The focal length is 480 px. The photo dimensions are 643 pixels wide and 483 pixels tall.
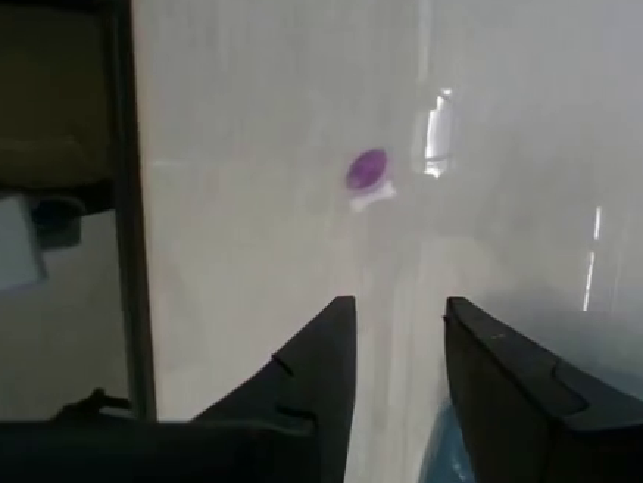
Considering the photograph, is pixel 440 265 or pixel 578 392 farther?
pixel 440 265

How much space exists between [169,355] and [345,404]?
0.25 metres

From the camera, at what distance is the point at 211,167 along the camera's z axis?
279mm

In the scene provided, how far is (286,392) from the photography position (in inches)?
2.58

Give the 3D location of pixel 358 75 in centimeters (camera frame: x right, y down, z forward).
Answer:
(1.9, -8.4, 24.2)

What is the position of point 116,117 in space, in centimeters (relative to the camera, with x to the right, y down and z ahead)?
(-11.9, -7.3, 29.3)

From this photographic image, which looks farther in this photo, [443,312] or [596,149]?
[443,312]

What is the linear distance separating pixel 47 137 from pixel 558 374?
2.018 ft

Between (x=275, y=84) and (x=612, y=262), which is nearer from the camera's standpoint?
(x=612, y=262)

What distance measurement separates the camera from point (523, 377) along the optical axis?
6.7 centimetres

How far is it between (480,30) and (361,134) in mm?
75

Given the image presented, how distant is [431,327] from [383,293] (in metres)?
0.03

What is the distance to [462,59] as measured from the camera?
0.733ft

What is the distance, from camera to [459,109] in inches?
8.97

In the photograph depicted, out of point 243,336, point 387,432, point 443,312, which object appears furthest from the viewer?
point 243,336

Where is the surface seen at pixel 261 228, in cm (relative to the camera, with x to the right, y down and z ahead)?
(-3.3, -0.7, 27.5)

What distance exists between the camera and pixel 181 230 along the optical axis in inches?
11.54

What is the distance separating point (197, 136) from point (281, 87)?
5.8cm

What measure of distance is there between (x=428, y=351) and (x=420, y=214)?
7.4 centimetres

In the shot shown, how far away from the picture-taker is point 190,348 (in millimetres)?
307

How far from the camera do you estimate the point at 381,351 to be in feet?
0.86

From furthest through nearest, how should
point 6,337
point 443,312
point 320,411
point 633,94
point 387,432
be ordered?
point 6,337, point 387,432, point 443,312, point 633,94, point 320,411

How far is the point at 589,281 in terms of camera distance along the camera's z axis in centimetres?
22.1
